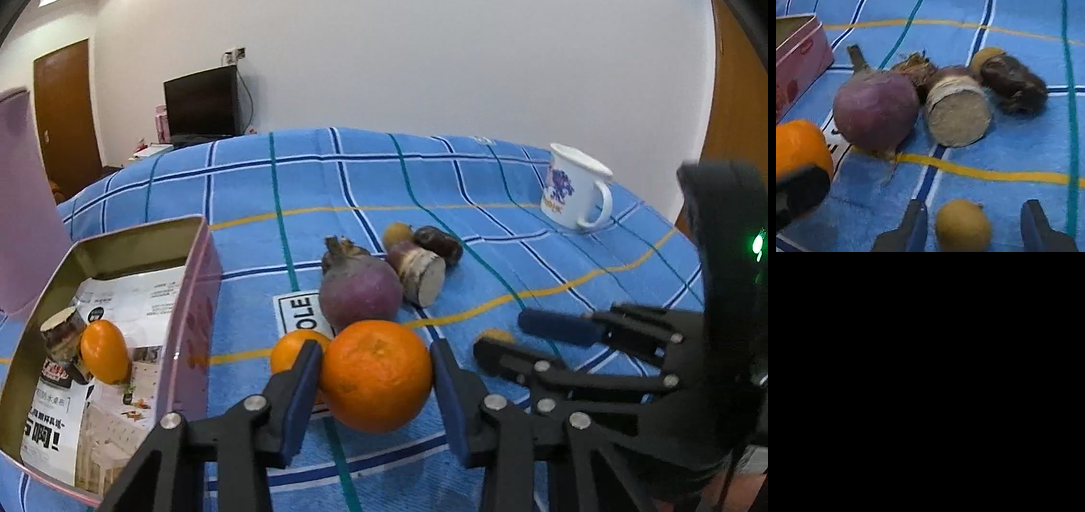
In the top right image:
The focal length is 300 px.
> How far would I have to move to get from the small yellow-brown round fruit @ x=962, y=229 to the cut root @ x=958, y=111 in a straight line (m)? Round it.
0.07 meters.
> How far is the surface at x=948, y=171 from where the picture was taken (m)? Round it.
0.16 meters.
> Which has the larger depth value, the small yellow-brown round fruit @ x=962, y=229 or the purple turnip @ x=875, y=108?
The purple turnip.
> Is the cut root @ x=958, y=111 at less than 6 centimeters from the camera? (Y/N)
N.
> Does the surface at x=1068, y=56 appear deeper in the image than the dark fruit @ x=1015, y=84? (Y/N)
Y.
